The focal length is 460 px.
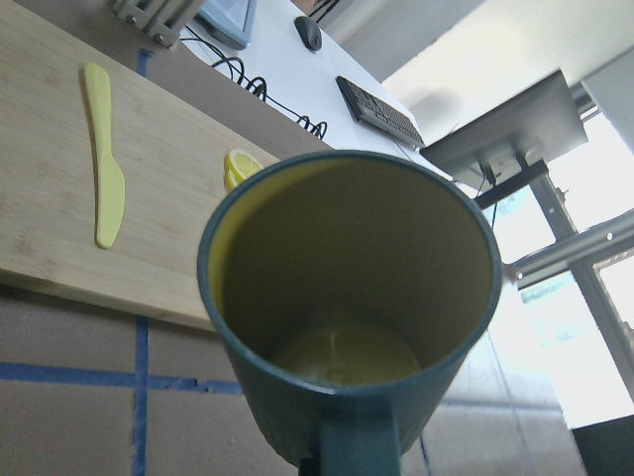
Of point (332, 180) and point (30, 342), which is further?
point (30, 342)

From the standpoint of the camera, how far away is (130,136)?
1.313 feet

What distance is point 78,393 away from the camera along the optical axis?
0.946ft

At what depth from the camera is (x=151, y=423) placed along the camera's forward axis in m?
0.316

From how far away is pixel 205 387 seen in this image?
14.32 inches

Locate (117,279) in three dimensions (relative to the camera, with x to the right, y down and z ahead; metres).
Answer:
(-0.142, 0.027, 0.328)

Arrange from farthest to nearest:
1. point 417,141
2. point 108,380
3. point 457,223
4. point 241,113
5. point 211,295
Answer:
1. point 417,141
2. point 241,113
3. point 108,380
4. point 457,223
5. point 211,295

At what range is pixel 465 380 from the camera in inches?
30.21

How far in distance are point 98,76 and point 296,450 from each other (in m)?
0.379

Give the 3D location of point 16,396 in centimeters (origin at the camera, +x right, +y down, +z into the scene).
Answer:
(-17.2, 8.9, 26.1)

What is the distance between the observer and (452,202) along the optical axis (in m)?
0.131

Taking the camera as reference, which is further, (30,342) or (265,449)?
(265,449)

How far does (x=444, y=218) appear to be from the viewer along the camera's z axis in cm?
13.5

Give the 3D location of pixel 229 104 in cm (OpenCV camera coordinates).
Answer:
(-11.1, -17.1, 58.1)

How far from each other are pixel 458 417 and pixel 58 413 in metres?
0.570

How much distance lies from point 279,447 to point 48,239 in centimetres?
24.4

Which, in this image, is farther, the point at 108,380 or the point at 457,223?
the point at 108,380

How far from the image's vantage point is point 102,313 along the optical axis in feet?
1.064

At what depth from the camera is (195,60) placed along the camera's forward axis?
0.564 metres

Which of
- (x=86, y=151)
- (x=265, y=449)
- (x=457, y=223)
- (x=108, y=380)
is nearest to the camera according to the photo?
(x=457, y=223)

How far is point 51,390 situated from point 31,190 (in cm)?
13.1

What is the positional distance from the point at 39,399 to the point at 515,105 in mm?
989

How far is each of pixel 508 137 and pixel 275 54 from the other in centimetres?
57.4
